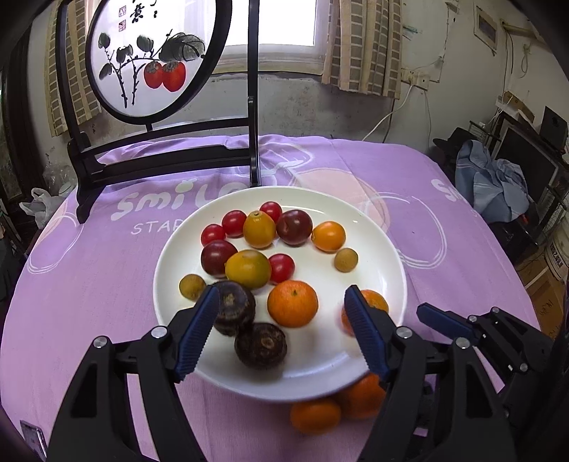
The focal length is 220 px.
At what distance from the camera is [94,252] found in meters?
0.23

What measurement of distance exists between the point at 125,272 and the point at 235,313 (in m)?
0.17

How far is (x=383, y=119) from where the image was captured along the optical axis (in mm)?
826

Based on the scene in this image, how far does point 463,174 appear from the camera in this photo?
27.50 inches

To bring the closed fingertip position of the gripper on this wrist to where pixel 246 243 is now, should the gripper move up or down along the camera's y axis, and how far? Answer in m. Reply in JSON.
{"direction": "up", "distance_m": 0.023}

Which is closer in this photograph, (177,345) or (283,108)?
(177,345)

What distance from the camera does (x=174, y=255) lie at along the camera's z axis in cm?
21.8

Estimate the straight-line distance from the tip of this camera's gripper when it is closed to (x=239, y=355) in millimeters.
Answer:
70

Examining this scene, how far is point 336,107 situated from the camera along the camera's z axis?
850 mm

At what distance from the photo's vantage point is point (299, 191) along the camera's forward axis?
293mm

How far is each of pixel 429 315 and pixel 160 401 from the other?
6.82 inches

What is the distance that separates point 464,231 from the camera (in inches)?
10.97

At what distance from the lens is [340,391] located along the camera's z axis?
13.0 centimetres

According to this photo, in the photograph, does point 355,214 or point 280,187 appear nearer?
point 355,214

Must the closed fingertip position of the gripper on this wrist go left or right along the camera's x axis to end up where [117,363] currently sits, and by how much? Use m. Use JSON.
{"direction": "left", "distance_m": 0.061}

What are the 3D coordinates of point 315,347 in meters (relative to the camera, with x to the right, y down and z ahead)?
(0.031, 0.101, 0.175)

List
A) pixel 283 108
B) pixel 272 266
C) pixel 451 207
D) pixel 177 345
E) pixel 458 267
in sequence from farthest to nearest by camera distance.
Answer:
pixel 283 108 → pixel 451 207 → pixel 458 267 → pixel 272 266 → pixel 177 345

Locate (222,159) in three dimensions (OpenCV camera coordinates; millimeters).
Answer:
(-96, -122, 334)

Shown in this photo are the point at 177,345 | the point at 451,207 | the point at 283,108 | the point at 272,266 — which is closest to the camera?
the point at 177,345

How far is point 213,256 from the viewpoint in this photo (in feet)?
0.67

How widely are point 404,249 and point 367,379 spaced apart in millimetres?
179

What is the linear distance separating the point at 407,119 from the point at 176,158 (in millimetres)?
1085

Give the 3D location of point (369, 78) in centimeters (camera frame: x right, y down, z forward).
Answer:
(32.4, -57.0, 60.0)

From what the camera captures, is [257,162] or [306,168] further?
[306,168]

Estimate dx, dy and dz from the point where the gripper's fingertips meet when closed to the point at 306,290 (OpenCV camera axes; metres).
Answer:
(0.022, 0.013, 0.050)

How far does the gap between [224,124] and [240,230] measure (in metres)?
0.17

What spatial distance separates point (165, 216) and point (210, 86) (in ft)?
2.45
